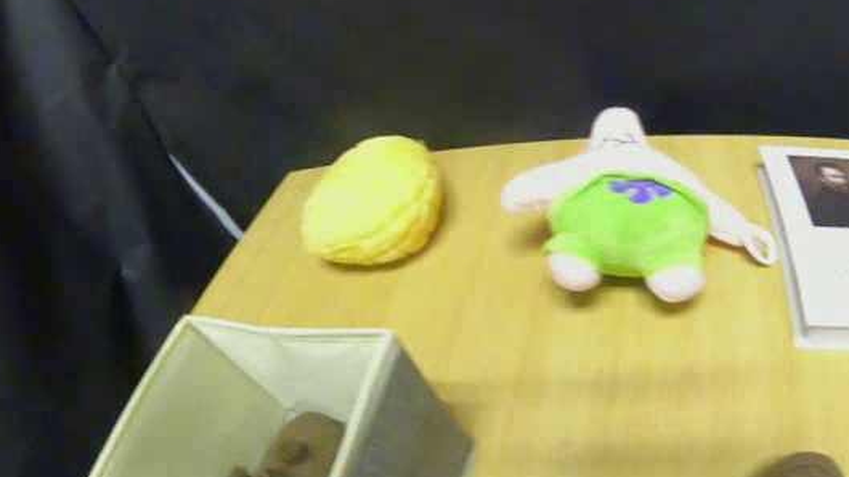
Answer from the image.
Can you estimate how wide the yellow plush at (377, 196) actually is? Answer in centimetres.
14.8

